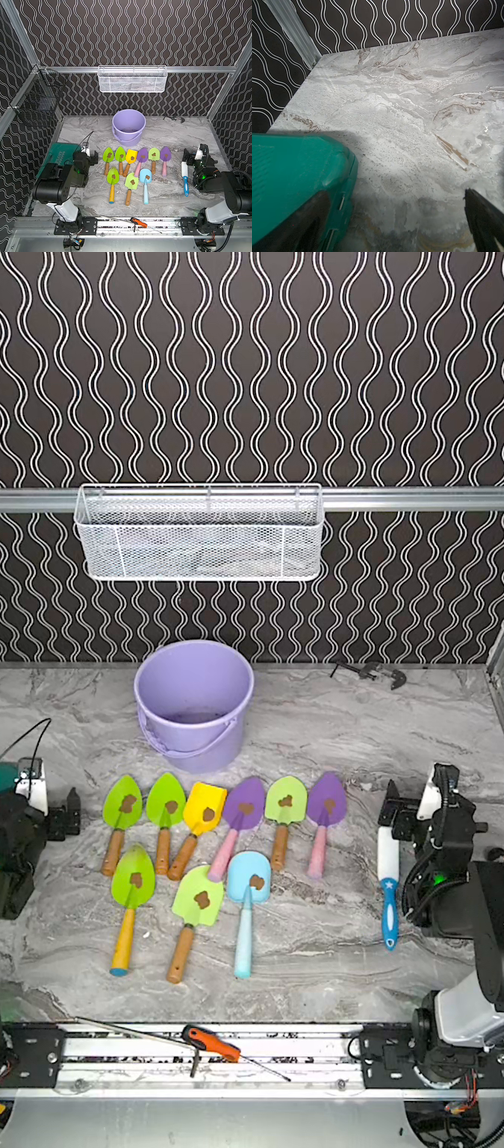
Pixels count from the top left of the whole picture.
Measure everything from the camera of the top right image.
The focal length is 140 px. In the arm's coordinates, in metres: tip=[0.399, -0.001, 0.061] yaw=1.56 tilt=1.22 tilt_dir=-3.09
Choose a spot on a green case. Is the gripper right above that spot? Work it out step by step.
Green case: at (264, 174)
Spot straight below the gripper: (407, 216)
Error right in the image ≈ -0.117 m
Error up in the image ≈ 0.023 m
Image right, in the arm's axes = (cos(yaw), sin(yaw)) = (cos(1.56), sin(1.56)) = (0.011, 1.000)
Image up, in the arm's axes = (-sin(yaw), cos(yaw)) = (-1.000, 0.011)
Move = error right × image right + error up × image up = -0.117 × (0.011, 1.000) + 0.023 × (-1.000, 0.011) = (-0.024, -0.117) m
Target = tip + move = (0.399, -0.001) + (-0.024, -0.117) = (0.375, -0.118) m
Length of the move = √((-0.024)² + (-0.117)²) = 0.119 m
Lined up (within 0.02 m)? 0.119 ≥ 0.02, so no
